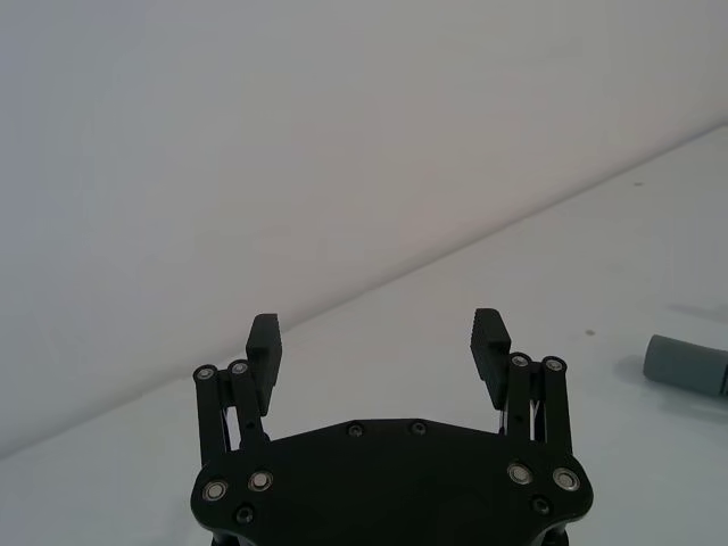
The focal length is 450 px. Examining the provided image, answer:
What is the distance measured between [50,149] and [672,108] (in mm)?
723

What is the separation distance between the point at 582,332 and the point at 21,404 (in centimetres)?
41.7

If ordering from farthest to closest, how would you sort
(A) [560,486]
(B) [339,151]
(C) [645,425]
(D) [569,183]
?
(D) [569,183] > (B) [339,151] > (C) [645,425] > (A) [560,486]

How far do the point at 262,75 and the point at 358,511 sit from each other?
314 millimetres

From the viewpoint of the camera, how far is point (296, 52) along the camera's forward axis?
0.332 meters

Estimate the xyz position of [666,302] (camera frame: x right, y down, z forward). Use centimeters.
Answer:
(25.3, 2.3, 37.0)

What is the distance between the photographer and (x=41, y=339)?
1.003 feet

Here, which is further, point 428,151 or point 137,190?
point 428,151

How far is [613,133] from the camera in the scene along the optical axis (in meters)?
0.561

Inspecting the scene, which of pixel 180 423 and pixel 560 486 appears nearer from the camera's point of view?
pixel 560 486

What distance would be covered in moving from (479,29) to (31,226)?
39.4cm

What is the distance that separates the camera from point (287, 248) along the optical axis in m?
0.384

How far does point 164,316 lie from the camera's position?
0.347 m

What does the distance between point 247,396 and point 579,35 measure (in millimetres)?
512

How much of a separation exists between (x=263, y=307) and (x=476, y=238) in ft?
0.834

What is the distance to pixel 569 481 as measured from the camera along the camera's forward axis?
94mm

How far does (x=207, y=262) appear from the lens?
1.147 ft

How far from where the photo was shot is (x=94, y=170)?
0.943 ft

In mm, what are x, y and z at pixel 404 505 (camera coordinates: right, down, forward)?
(8, 45, 87)

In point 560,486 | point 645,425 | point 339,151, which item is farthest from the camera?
point 339,151

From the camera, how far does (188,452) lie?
28.6 cm

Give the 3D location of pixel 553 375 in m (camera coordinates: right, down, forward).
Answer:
(0.057, 0.030, 0.134)

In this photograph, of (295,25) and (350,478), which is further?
(295,25)
